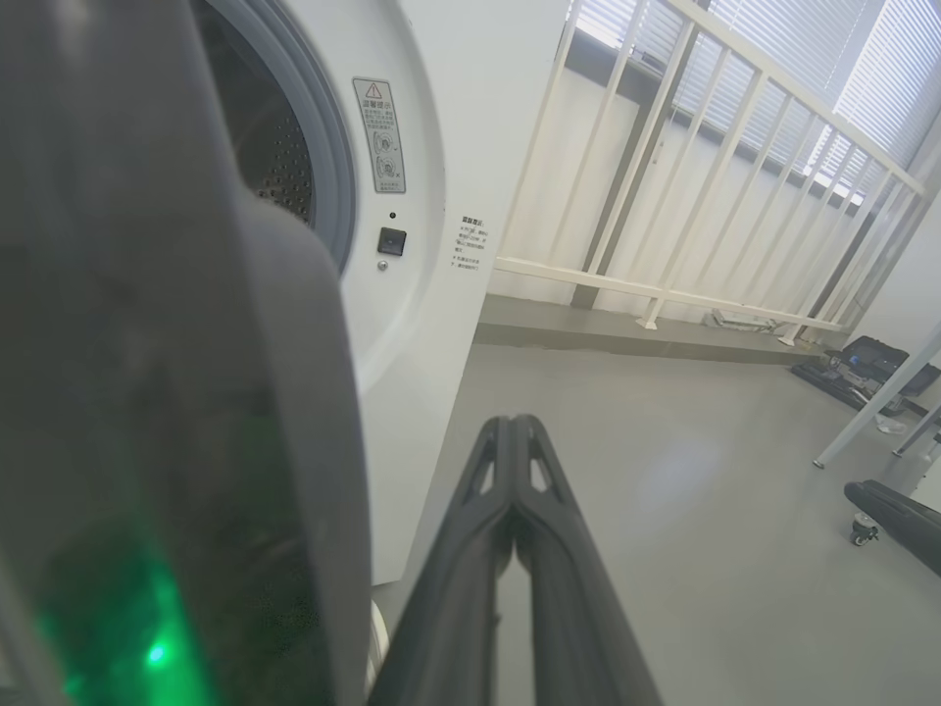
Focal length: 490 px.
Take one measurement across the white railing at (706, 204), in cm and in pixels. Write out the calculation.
Real size ≈ 76.3 cm
Edges: (669, 301), (765, 54)
Size in the image = √((765 - 669)² + (301 - 54)²) = 265 px
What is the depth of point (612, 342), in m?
1.586
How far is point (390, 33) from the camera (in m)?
0.316
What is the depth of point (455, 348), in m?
0.458
